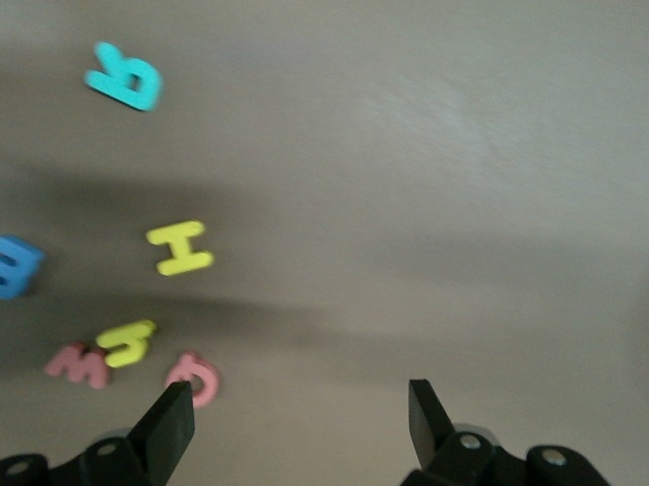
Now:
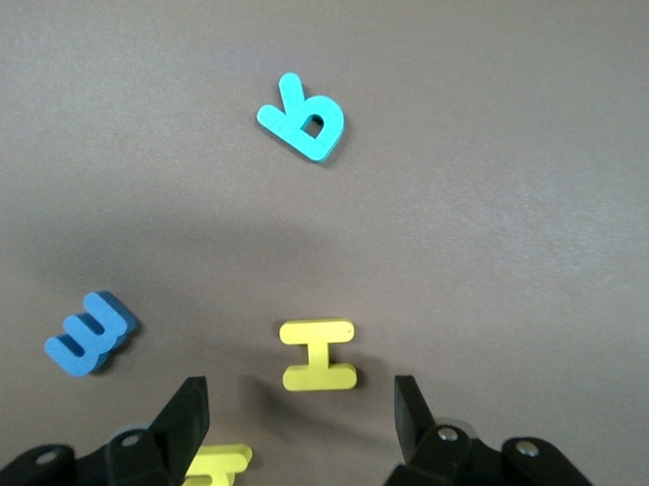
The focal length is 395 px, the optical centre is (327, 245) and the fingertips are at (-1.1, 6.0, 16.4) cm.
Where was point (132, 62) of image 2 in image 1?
out of view
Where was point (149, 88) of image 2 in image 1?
out of view
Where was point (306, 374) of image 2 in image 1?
[174, 263]
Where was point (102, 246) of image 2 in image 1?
out of view
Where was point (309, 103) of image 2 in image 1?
[125, 66]
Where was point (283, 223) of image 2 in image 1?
[131, 163]
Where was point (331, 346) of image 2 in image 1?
[188, 239]
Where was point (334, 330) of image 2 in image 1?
[188, 228]
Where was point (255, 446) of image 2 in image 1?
[153, 318]
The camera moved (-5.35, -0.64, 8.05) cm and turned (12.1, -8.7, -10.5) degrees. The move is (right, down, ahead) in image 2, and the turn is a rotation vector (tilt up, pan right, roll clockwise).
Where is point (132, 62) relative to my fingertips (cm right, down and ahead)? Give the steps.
Match in image 1: out of view, so can't triangulate
Estimated depth ≈ 17.7 cm
Right of the camera = (x − centre x) × depth / focal length = (132 − 327) × 17.7 / 395 = -8.7 cm
Down from the camera = (y − centre y) × depth / focal length = (62 − 245) × 17.7 / 395 = -8.2 cm
From the fingertips = (right, down, depth) − fingertips = (-8.7, -8.2, 17.7) − (-1.1, 6.0, 16.4) = (-7.6, -14.2, 1.3) cm
If I closed now, would that point be between the fingertips? no
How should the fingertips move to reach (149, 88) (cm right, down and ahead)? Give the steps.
Match in image 1: out of view, so can't triangulate
Estimated depth ≈ 17.7 cm
Right of the camera = (x − centre x) × depth / focal length = (149 − 327) × 17.7 / 395 = -8.0 cm
Down from the camera = (y − centre y) × depth / focal length = (88 − 245) × 17.7 / 395 = -7.0 cm
From the fingertips = (right, down, depth) − fingertips = (-8.0, -7.0, 17.7) − (-1.1, 6.0, 16.4) = (-6.9, -13.0, 1.3) cm
If I closed now, would that point be between the fingertips? no
